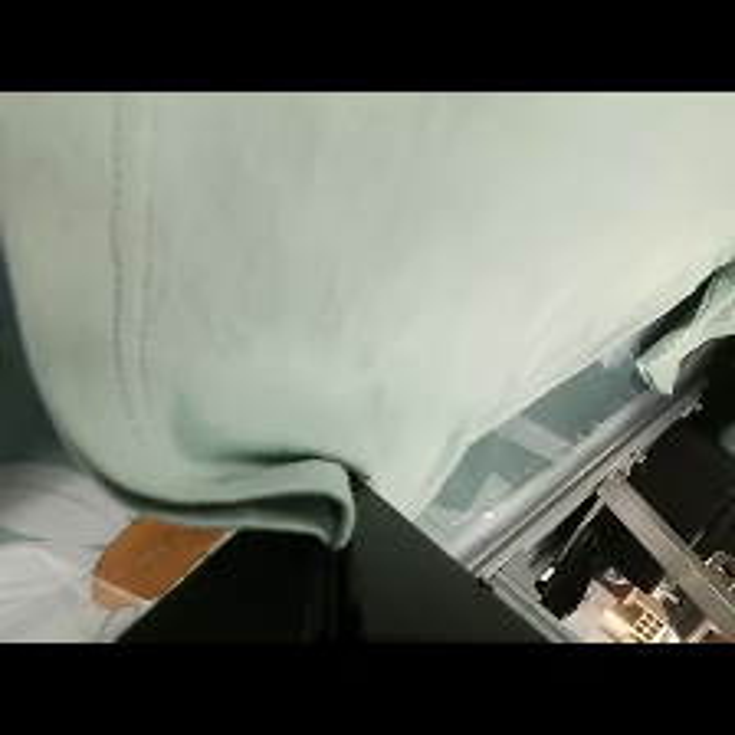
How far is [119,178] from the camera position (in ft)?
0.36

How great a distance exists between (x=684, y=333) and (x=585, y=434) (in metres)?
0.09

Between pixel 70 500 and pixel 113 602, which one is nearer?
pixel 70 500

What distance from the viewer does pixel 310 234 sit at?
0.15m

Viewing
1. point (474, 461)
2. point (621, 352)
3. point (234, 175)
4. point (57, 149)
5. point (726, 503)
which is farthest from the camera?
point (726, 503)

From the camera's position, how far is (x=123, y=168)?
0.11 metres

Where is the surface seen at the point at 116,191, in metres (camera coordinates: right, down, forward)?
(-0.032, -0.027, 0.111)

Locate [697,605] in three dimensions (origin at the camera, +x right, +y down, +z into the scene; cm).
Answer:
(23.8, 15.2, 52.9)

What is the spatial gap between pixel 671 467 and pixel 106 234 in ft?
1.98

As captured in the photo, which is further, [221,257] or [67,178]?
[221,257]

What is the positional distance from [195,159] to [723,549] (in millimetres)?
612

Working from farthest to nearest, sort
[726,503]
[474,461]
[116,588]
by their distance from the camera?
[726,503]
[474,461]
[116,588]

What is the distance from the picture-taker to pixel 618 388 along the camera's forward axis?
18.88 inches

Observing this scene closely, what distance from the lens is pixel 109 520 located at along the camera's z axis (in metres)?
0.16

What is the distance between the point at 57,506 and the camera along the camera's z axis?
0.14 m

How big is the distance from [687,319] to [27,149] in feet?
1.36

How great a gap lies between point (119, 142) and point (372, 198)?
2.56 inches

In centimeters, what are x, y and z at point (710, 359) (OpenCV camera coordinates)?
(33.7, -1.9, 72.0)

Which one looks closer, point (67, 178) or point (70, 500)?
point (67, 178)

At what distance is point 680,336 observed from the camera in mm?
448

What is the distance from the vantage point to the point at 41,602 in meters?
0.16

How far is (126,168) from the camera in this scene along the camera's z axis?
4.32 inches
